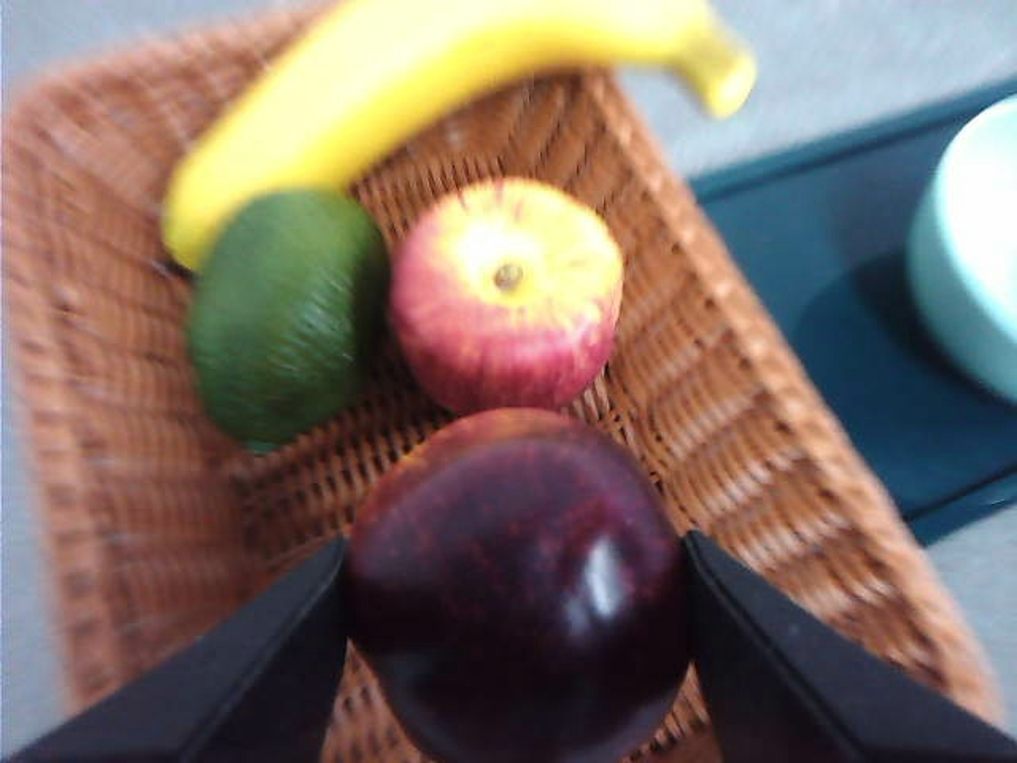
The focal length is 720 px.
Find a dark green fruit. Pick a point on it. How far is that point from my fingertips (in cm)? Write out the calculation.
Where the fingertips would meet: at (526, 556), depth ≈ 12.3 cm
Dark green fruit: at (286, 318), depth ≈ 20.4 cm
Ahead = object depth - fingertip depth = 20.4 - 12.3 = 8.1 cm
Right of the fingertips ≈ -6.7 cm
Down from the fingertips ≈ -4.8 cm
Distance = √(ahead² + right² + down²) = √(8.1² + (-6.7)² + (-4.8)²) = 11.6 cm
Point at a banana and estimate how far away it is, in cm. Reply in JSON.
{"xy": [429, 80], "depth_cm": 22.8}
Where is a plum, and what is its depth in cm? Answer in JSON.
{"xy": [517, 584], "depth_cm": 9.6}
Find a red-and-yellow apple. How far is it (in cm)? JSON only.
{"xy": [506, 294], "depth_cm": 19.7}
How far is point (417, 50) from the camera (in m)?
0.225
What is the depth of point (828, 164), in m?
0.311
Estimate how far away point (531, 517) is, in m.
0.100
